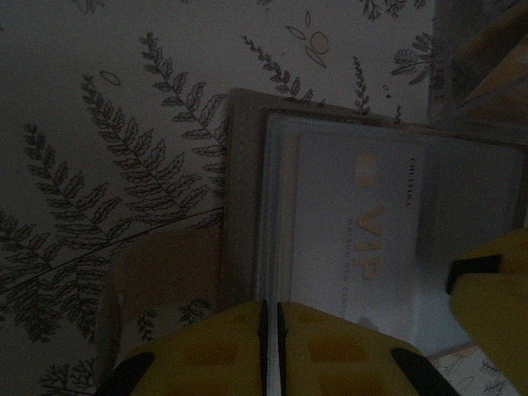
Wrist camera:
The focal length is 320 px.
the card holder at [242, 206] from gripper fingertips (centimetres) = 3.4
